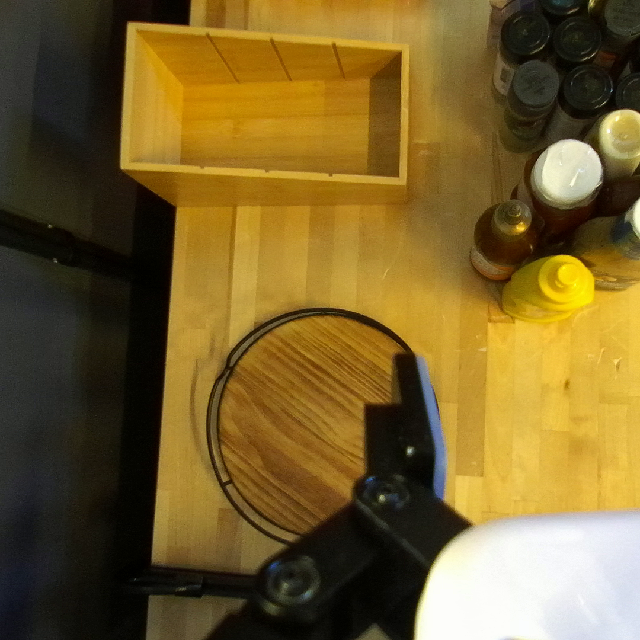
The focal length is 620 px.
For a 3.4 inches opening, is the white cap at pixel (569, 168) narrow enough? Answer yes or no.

yes

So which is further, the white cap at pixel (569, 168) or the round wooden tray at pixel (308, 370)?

the round wooden tray

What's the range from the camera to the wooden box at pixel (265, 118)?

around 27.6 inches

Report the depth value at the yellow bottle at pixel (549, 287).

around 20.3 inches

